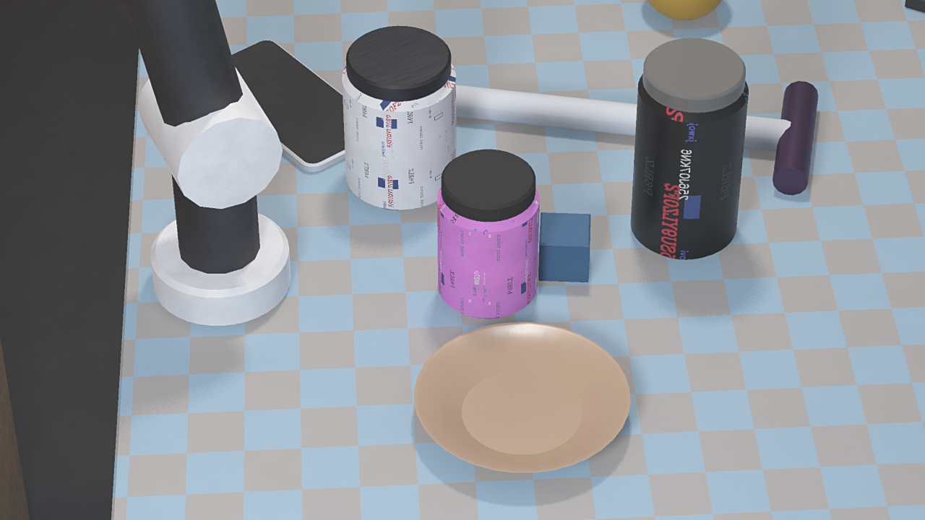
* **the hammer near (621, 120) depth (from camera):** 2.01 metres.
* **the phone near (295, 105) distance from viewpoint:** 2.05 metres.
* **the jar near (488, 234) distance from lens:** 1.81 metres.
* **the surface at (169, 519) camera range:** 1.72 metres.
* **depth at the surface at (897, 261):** 1.92 metres.
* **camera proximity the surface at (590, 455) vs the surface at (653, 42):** The surface at (590, 455).
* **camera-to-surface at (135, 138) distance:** 2.03 metres.
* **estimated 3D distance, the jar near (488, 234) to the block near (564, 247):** 0.09 metres.
